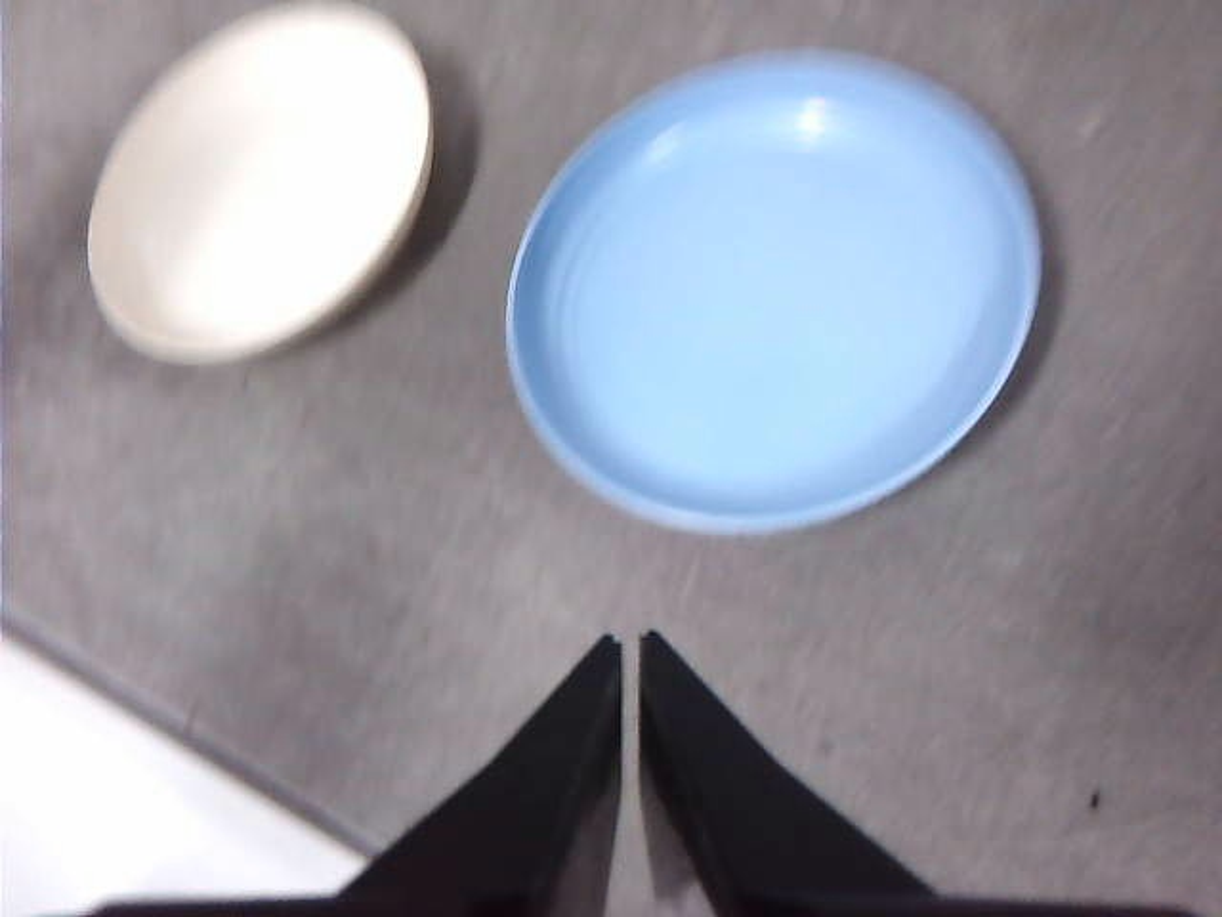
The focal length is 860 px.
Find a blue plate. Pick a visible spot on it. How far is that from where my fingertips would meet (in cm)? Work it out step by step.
Where the fingertips would meet: at (633, 662), depth ≈ 12.3 cm
Blue plate: at (774, 287), depth ≈ 34.9 cm
Ahead = object depth − fingertip depth = 34.9 − 12.3 = 22.6 cm
Right of the fingertips ≈ 5.9 cm
Down from the fingertips ≈ -9.8 cm
Distance = √(ahead² + right² + down²) = √(22.6² + 5.9² + (-9.8)²) = 25.3 cm
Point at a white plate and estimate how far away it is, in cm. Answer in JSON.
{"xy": [260, 186], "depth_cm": 45.3}
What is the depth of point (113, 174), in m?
0.467
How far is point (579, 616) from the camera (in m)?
0.334
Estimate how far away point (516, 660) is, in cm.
33.6
